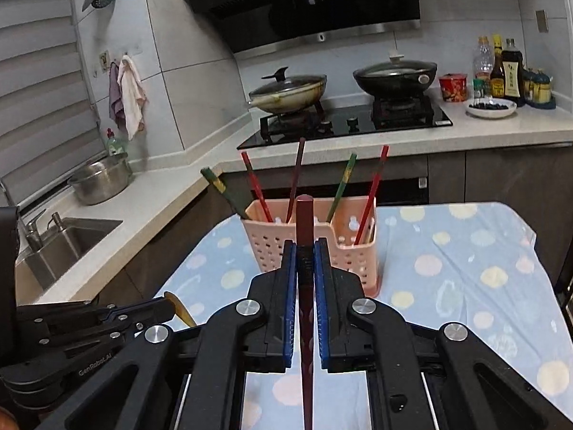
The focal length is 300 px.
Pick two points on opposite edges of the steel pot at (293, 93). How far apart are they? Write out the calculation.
Real size ≈ 23.2 cm
Opposite edges: (261, 86), (319, 99)
Apparent size = √((319 - 261)² + (99 - 86)²) = 59 px
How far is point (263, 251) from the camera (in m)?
0.424
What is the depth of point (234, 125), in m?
1.363
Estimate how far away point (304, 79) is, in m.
1.104
